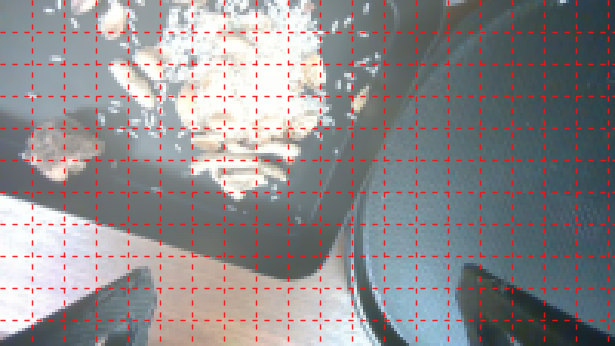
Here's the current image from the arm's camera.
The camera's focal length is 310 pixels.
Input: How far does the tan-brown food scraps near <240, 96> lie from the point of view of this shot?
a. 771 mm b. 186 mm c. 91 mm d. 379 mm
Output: b
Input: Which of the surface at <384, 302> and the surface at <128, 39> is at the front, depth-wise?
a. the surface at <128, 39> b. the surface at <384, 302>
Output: a
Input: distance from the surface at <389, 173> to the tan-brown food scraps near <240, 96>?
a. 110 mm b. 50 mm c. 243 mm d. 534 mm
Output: a
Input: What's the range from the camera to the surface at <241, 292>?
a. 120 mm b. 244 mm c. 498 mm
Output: b
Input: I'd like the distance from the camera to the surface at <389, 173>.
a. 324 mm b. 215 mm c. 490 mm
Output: b
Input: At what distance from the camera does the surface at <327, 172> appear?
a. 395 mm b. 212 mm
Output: b
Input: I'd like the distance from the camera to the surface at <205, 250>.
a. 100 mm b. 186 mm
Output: b
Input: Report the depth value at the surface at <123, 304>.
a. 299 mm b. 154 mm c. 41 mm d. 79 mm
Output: d
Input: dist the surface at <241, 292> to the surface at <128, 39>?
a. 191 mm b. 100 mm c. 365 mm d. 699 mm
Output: a
